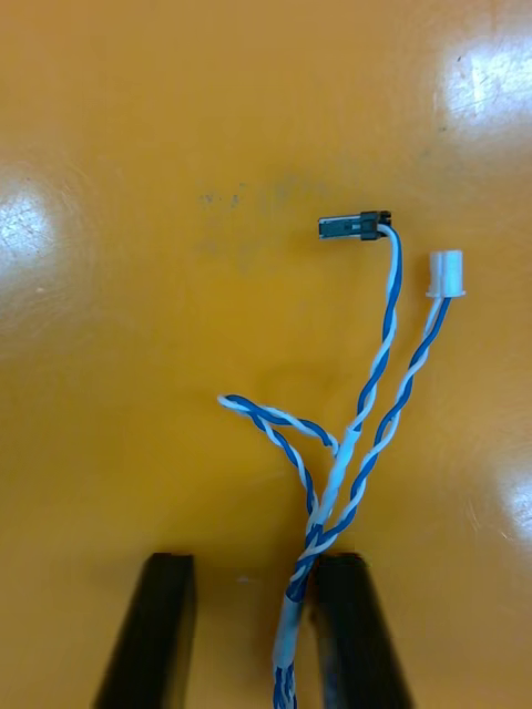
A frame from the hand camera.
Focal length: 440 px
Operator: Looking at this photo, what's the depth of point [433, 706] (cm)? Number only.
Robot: 11.2
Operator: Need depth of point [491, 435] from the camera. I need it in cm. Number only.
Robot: 9.1
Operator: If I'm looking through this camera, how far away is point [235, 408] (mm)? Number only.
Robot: 88
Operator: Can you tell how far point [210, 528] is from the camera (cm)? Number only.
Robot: 9.8
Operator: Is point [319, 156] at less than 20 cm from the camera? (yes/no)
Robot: yes
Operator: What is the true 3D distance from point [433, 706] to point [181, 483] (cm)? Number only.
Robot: 9.1
